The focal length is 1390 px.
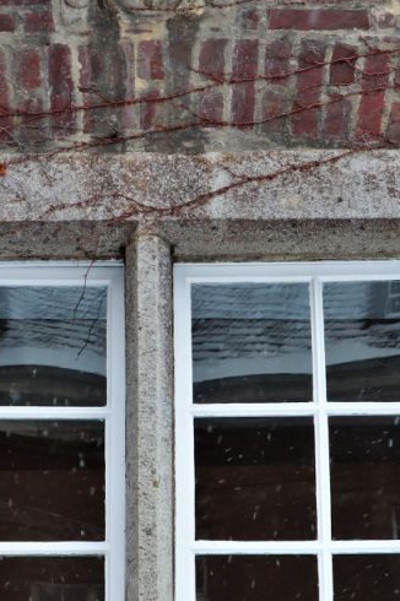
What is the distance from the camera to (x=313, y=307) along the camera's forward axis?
4208mm

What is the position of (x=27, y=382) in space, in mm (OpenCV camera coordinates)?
(-516, 244, 4137)

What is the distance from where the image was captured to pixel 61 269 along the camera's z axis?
13.7 ft

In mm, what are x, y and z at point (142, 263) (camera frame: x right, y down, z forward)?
(-165, -107, 4015)

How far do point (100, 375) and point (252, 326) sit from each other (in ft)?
1.58

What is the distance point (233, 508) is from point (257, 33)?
140 centimetres

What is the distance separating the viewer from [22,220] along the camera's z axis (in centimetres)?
401

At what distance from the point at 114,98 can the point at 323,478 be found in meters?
1.27

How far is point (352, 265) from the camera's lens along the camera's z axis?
4.21m

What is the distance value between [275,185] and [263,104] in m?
0.25

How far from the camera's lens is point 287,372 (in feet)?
13.7

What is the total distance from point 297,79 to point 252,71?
14 cm

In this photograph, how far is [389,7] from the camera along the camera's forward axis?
4.21 metres

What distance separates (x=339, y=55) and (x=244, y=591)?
5.22 feet

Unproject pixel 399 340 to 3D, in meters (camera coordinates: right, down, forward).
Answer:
(0.59, 0.12, 4.18)

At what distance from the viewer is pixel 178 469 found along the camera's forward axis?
13.1 ft

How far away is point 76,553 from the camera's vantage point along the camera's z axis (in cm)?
394

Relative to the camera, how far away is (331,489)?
404 centimetres
